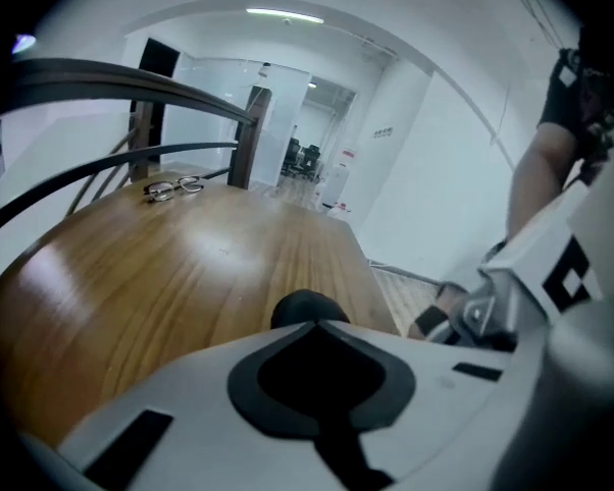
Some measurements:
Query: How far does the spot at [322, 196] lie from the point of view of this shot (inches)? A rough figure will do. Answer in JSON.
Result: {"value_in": 101}
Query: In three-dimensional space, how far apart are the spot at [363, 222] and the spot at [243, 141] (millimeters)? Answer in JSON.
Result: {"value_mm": 1299}
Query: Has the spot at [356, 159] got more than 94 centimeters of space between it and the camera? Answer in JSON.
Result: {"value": true}
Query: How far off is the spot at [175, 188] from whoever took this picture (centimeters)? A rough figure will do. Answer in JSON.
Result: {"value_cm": 29}
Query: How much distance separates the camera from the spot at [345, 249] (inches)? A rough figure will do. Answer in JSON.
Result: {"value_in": 13}
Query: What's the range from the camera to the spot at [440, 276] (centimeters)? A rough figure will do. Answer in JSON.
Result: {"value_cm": 199}
